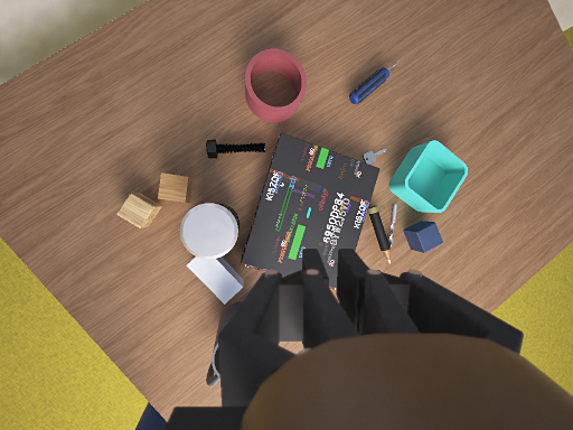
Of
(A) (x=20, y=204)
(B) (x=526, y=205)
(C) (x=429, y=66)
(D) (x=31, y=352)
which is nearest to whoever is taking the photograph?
(A) (x=20, y=204)

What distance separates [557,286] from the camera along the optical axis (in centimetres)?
140.4

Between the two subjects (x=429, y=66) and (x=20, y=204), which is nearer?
(x=20, y=204)

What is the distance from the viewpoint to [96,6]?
451 mm

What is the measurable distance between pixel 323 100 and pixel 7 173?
1.598ft

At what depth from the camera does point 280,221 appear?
39.9 cm

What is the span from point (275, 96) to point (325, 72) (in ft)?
0.32

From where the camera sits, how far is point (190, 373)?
16.41 inches

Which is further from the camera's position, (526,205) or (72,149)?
(526,205)

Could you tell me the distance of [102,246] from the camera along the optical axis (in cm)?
38.8

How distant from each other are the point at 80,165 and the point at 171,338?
0.985 ft

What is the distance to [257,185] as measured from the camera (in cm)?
42.3

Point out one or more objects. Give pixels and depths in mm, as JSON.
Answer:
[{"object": "box", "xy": [308, 207], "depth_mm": 405}, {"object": "can", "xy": [209, 230], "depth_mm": 295}, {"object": "bolt", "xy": [232, 148], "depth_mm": 396}, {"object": "marker", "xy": [379, 231], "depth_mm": 445}, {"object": "block", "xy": [217, 277], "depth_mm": 376}]

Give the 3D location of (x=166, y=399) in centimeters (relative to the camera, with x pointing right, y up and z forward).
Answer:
(-19.4, -29.7, 41.2)

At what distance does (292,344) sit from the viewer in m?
0.44

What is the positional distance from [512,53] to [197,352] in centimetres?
79.5

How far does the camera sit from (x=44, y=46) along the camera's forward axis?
1.495ft

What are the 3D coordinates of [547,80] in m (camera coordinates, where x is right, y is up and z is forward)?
(0.521, 0.269, 0.509)
